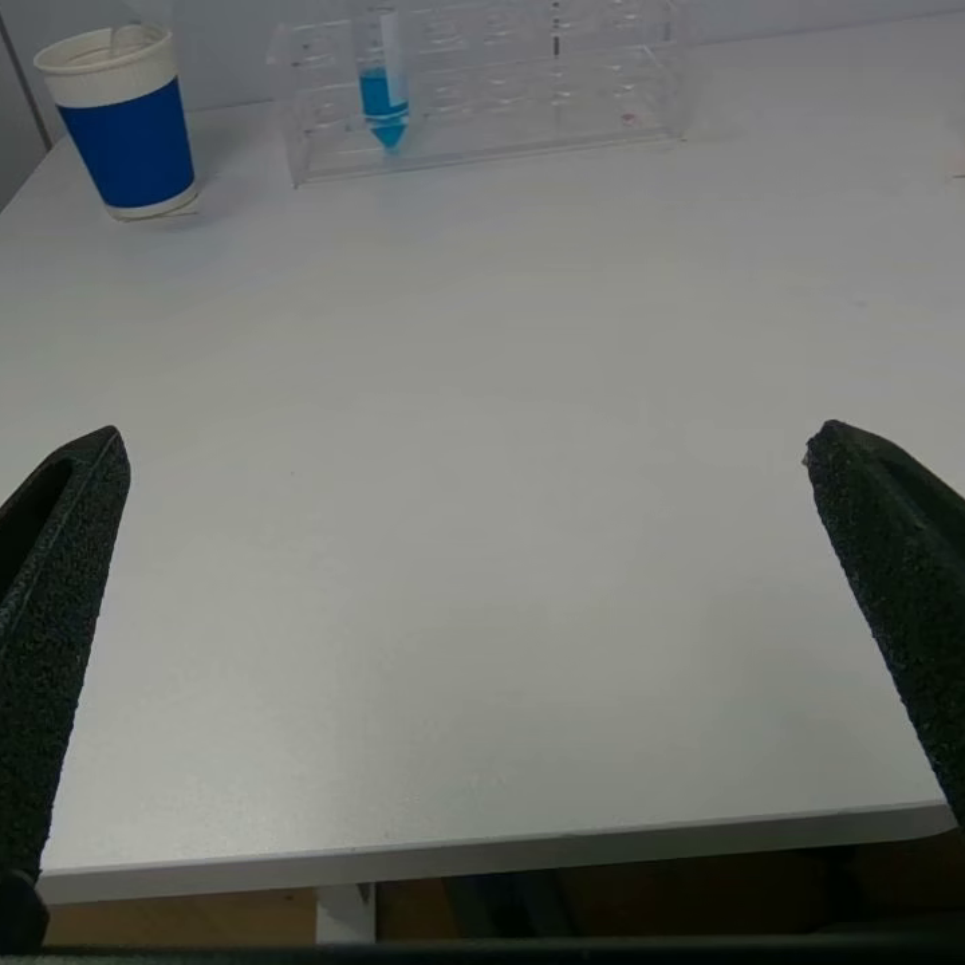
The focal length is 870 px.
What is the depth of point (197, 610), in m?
0.28
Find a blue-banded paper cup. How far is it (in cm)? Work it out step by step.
Location: (113, 89)
Edge pixels: (70, 132), (183, 113)
Size in pixels = √((183 − 70)² + (132 − 113)²) = 115 px
Real size ≈ 6.3 cm
Depth = focal length × real size ÷ size in pixels = 870 × 6.3 ÷ 115 = 47.7 cm
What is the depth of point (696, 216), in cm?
43.0
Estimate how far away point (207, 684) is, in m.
0.26
